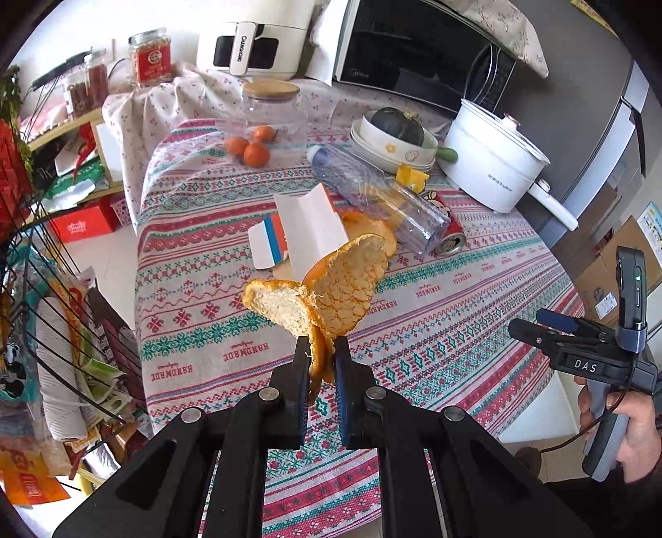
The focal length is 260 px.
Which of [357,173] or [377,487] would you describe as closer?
[377,487]

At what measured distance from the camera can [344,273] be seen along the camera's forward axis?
129 millimetres

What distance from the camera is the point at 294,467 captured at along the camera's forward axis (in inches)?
6.07

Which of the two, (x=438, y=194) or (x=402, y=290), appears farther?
(x=438, y=194)

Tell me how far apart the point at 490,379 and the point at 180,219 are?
408 mm

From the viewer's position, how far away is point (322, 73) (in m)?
0.405

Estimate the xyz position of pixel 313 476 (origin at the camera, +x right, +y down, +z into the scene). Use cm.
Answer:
(-0.8, 15.1, 15.2)

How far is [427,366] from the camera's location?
0.740 ft

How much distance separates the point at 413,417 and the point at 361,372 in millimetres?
29

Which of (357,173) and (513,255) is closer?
(357,173)

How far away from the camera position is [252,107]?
287mm

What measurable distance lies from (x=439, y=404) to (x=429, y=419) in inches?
6.89

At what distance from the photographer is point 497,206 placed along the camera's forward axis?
419 millimetres

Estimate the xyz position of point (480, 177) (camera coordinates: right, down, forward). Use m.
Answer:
(0.301, -0.195, 0.393)

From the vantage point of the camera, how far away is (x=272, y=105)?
0.286m

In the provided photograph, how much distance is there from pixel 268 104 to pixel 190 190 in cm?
16.0

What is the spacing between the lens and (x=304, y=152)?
40.4 cm
